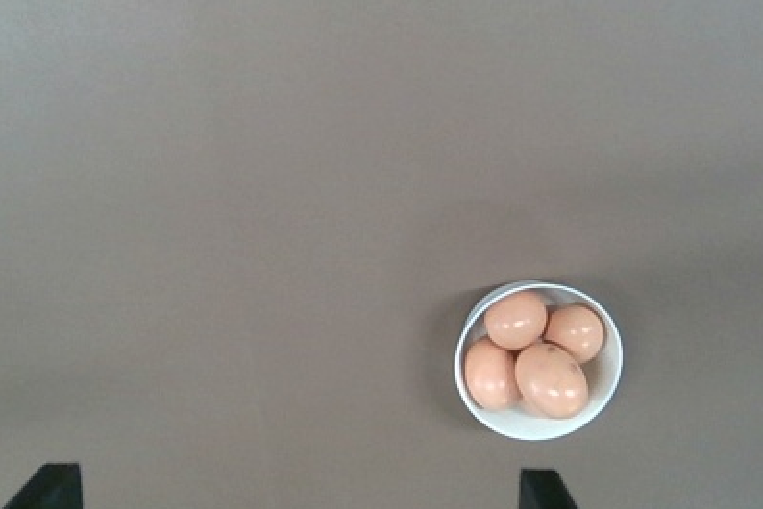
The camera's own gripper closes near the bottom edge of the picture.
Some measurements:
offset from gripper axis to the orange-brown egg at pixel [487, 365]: Right by 0.106 m; down by 0.088 m
